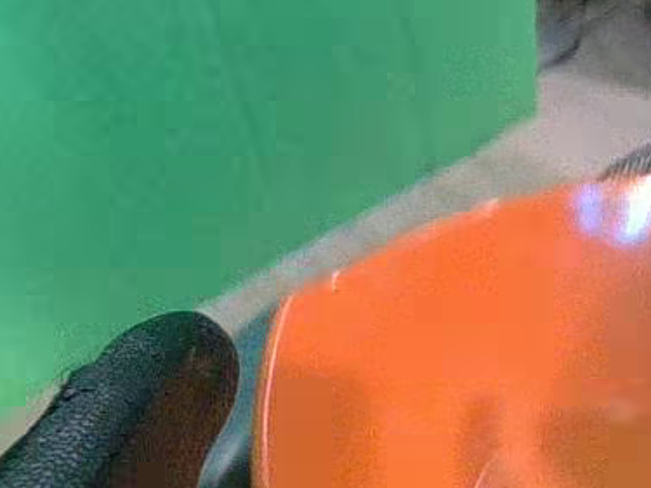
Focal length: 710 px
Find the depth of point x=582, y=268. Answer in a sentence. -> The range from the camera to point x=582, y=268 is 22.3 cm.
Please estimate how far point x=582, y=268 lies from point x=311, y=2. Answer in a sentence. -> In the real scene, point x=582, y=268 and point x=311, y=2 are separated by 14.1 cm, point to point.
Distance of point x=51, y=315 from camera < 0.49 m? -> yes
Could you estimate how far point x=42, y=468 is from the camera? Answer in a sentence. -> The camera is separated from point x=42, y=468 by 6.4 cm.
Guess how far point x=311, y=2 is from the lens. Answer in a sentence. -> Point x=311, y=2 has a depth from the camera of 27.3 cm.
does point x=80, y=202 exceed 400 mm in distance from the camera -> no
